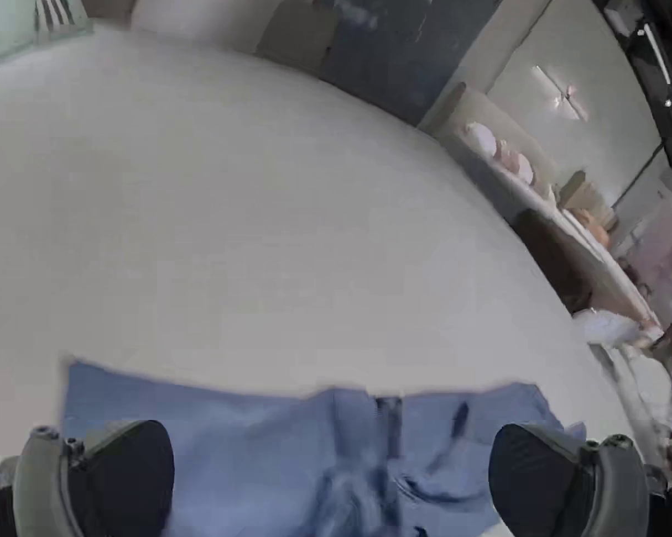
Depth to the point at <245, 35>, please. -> 196.9 centimetres
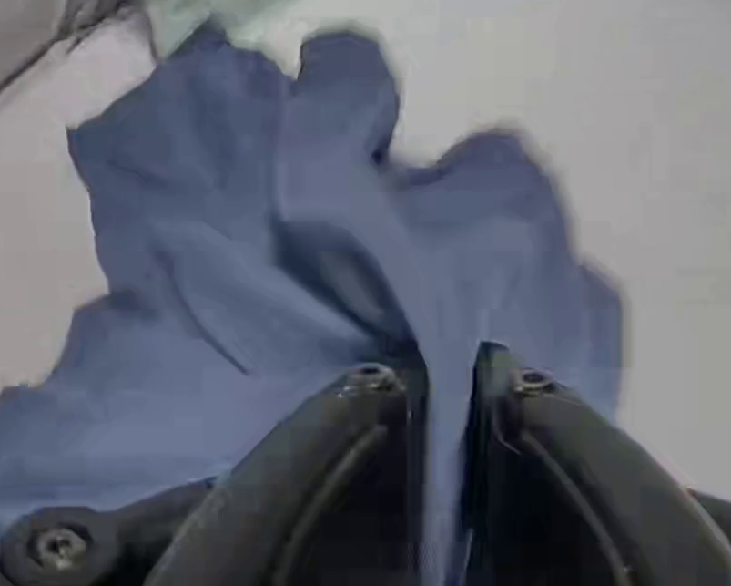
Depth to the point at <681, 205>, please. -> 26.4 centimetres
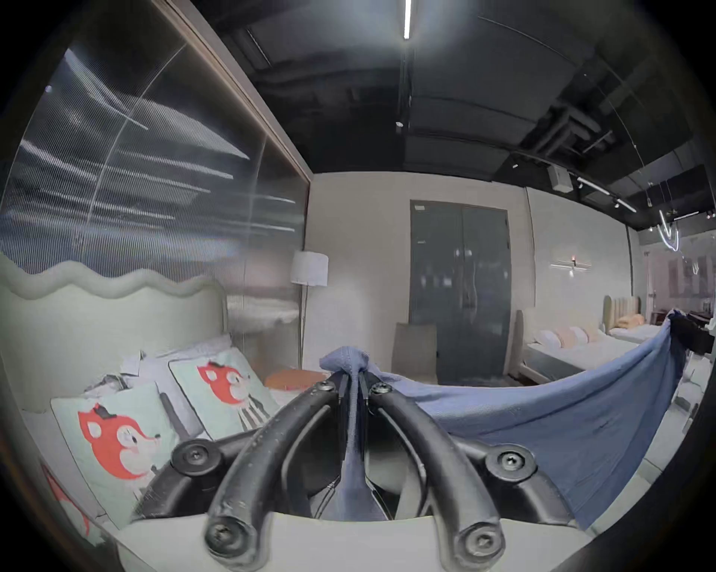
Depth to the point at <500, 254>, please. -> 245.0 centimetres
